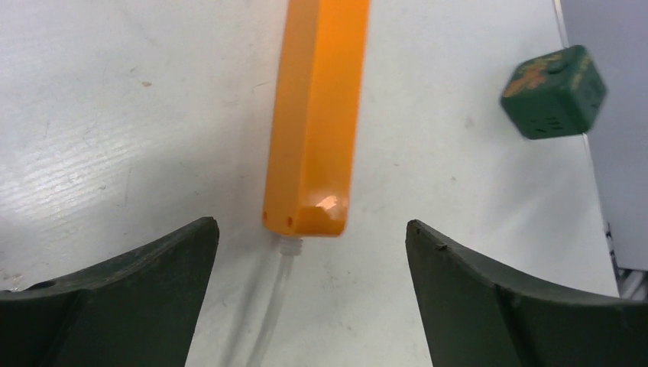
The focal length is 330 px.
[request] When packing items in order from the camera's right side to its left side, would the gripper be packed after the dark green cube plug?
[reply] yes
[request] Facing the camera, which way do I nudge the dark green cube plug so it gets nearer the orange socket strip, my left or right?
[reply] right
